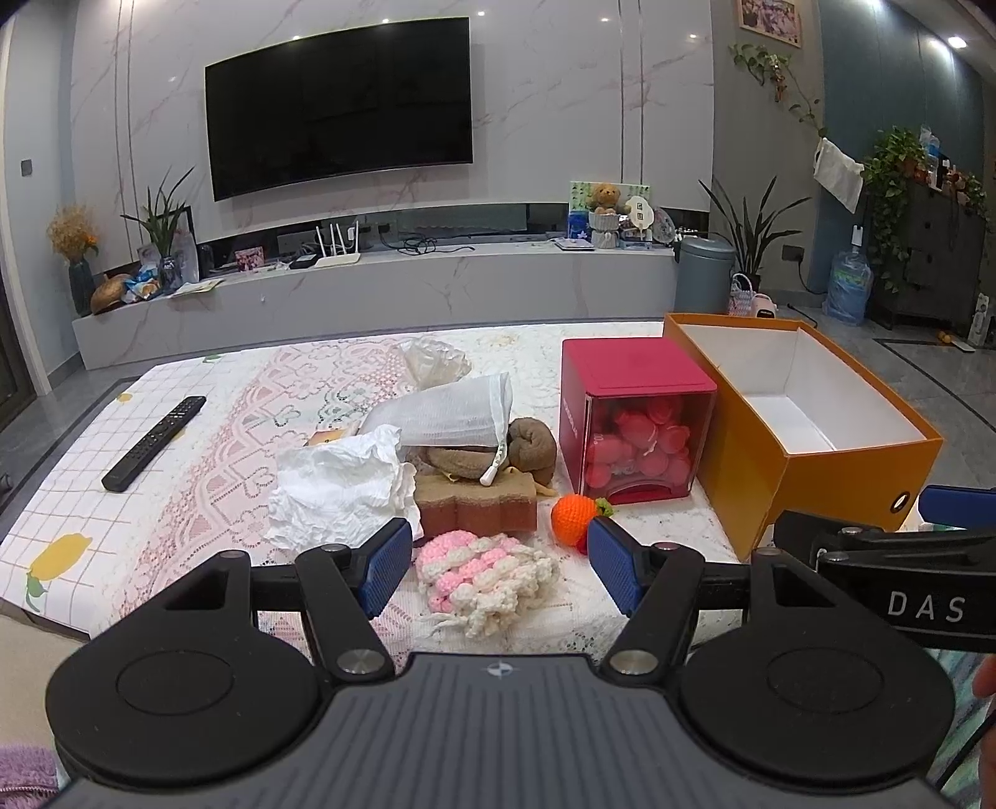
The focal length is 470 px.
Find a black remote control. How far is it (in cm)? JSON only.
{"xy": [152, 442], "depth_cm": 47.9}
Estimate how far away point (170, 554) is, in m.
0.339
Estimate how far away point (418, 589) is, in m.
0.330
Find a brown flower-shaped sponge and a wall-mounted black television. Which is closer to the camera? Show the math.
Brown flower-shaped sponge: at (475, 505), depth ≈ 34.6 cm
Wall-mounted black television: at (339, 103), depth ≈ 147.9 cm
Compare the depths: 34.6 < 147.9
Closer to the camera: brown flower-shaped sponge
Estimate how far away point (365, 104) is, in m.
1.496
